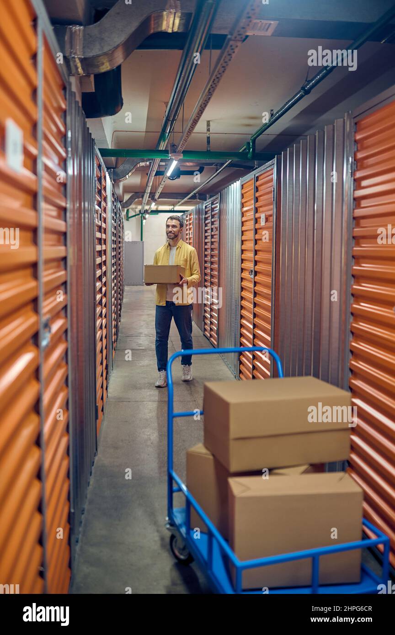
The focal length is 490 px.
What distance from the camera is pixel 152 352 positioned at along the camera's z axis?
841cm

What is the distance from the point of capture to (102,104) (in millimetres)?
4633

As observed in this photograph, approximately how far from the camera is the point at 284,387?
2.38 m

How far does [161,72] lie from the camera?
610 centimetres

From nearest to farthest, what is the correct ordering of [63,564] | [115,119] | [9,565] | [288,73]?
1. [9,565]
2. [63,564]
3. [288,73]
4. [115,119]

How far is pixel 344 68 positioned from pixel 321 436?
5.39 m

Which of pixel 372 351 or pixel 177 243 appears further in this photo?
pixel 177 243

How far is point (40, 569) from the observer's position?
1823mm

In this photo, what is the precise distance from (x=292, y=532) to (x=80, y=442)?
152 centimetres

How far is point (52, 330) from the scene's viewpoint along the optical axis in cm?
219

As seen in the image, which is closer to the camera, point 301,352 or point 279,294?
point 301,352

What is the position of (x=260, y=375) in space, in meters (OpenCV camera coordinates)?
(0.71, 0.65, 5.51)

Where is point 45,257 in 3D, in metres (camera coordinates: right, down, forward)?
(-0.63, -0.25, 2.02)

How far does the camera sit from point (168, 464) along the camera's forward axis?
2.80 meters

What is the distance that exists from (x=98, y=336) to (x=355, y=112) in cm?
301

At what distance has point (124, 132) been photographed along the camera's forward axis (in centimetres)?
933

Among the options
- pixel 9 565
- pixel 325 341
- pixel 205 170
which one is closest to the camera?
pixel 9 565

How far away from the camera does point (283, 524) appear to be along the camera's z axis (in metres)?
2.02

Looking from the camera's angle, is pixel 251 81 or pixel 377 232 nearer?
pixel 377 232

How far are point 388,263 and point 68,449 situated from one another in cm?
203

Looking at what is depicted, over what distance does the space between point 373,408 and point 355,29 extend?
3361 mm

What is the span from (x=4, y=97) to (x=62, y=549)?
6.46 ft

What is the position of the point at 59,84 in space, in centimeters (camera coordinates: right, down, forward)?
(-68, -114, 241)
